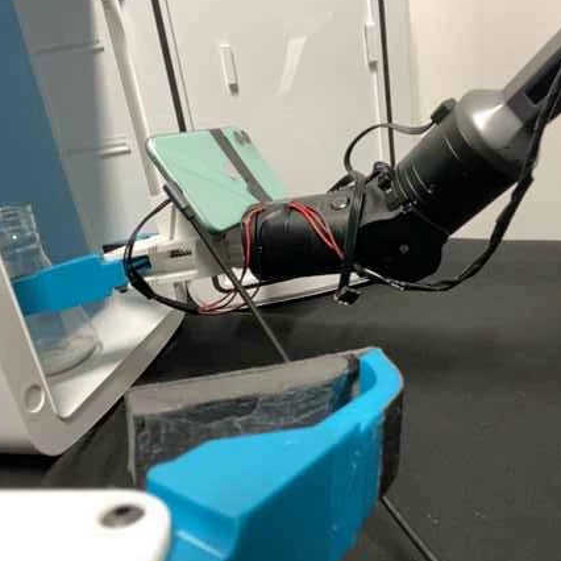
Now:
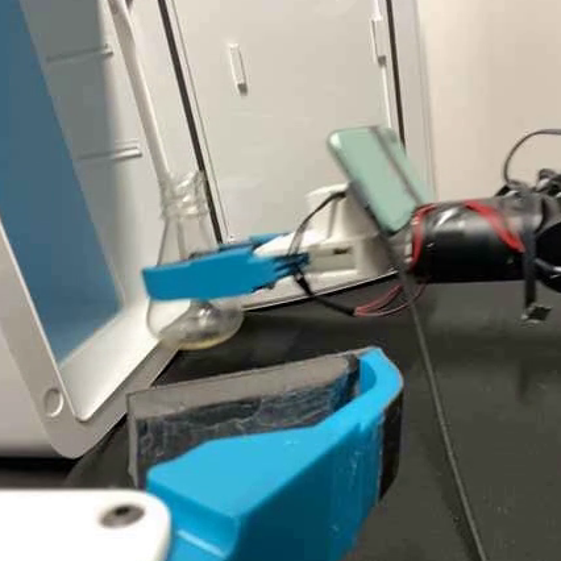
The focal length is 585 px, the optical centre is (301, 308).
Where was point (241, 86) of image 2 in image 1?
[233, 86]
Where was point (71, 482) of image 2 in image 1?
[53, 480]
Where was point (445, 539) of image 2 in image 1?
[424, 541]
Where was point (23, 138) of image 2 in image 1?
[10, 132]
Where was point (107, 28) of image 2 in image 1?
[99, 23]
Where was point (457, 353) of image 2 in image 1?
[441, 357]
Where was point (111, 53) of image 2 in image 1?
[102, 48]
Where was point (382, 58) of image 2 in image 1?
[373, 63]
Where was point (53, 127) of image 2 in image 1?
[41, 121]
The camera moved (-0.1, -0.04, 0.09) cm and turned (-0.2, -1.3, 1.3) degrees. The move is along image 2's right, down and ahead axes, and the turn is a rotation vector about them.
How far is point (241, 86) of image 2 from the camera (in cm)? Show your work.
Match in image 1: (233, 86)
Lens distortion: small
Corrected for the turn = (233, 86) rotated by (0.2, 1.3, -1.3) degrees = (241, 86)
Parallax in x = 241 - 241 = 0 px, too small to triangulate
Depth ≈ 56.5 cm
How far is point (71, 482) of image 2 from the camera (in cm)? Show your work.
Match in image 1: (53, 480)
Lens distortion: small
Corrected for the turn = (53, 480) rotated by (0.2, 1.3, -1.3) degrees = (73, 482)
Parallax in x = 73 - 71 = 2 px, too small to triangulate
Depth ≈ 41.4 cm
